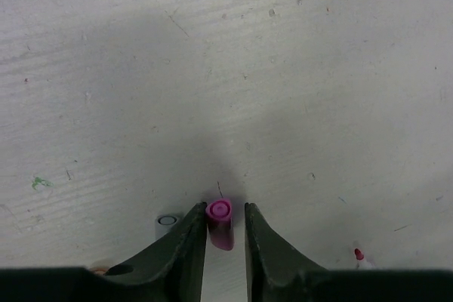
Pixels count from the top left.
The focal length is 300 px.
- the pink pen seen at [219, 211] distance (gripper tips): 0.006 meters
